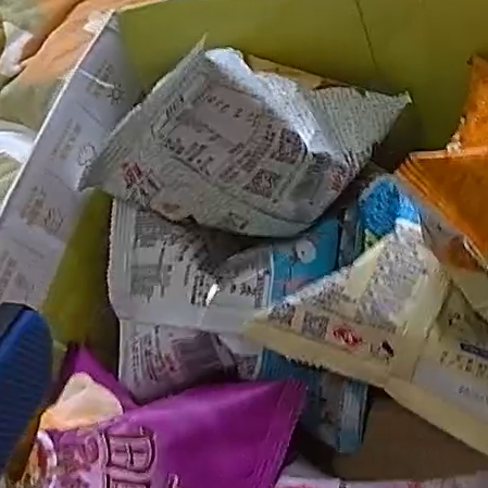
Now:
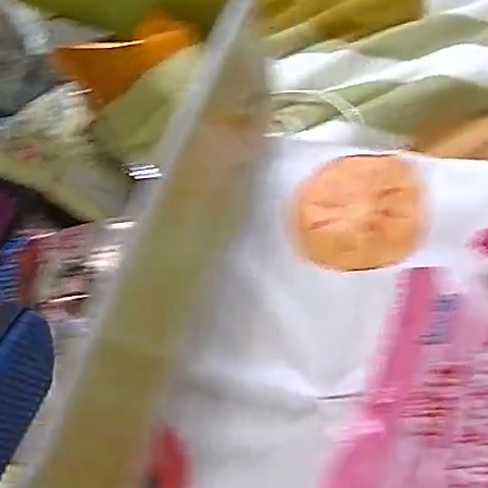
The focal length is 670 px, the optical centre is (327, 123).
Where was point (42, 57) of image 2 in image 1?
[323, 158]
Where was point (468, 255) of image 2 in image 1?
out of view
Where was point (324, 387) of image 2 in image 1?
out of view
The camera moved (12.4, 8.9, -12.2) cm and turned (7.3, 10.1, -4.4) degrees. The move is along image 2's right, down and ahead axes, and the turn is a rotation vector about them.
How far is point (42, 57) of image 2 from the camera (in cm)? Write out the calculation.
In image 1: (323, 158)
Lens distortion: too large to triangulate
Estimated depth: about 39.2 cm
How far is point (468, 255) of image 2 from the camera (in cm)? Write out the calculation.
In image 1: out of view, so can't triangulate
Estimated depth: about 36.0 cm
